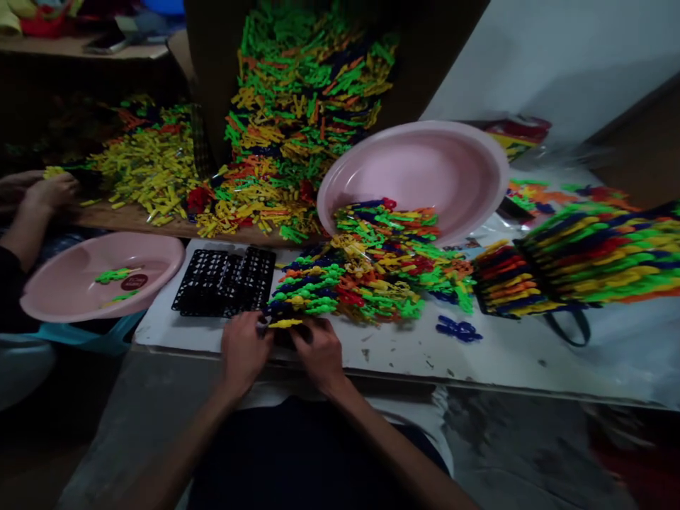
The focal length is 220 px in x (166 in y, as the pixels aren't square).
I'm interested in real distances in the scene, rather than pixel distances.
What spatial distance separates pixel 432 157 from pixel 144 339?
75.6 cm

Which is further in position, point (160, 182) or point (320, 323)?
point (160, 182)

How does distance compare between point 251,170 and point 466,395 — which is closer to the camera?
point 251,170

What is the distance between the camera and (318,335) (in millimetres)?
356

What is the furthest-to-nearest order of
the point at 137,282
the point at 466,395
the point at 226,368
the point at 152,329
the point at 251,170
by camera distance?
the point at 466,395
the point at 251,170
the point at 137,282
the point at 152,329
the point at 226,368

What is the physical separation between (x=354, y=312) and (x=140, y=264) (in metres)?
0.59

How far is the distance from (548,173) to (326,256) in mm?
1022

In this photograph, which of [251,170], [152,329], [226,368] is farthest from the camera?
[251,170]

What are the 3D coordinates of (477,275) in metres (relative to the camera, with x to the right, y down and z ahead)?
(0.304, 0.063, 0.613)

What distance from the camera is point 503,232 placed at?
0.77 metres

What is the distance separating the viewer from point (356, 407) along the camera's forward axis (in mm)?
324

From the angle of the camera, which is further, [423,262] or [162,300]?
[423,262]

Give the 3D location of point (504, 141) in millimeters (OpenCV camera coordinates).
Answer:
(576, -552, 987)

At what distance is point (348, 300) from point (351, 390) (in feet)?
0.61

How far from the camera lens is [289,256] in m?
0.53

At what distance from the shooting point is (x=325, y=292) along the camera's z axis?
38.1 centimetres

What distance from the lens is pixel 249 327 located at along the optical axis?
1.088 ft

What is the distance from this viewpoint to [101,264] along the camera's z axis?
49.8cm

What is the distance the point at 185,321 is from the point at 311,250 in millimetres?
337

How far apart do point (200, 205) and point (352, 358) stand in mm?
583

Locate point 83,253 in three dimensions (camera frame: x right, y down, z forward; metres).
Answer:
(-0.661, -0.004, 0.436)

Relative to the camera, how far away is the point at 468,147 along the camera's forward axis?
47.6 centimetres

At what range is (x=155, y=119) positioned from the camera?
62.3cm
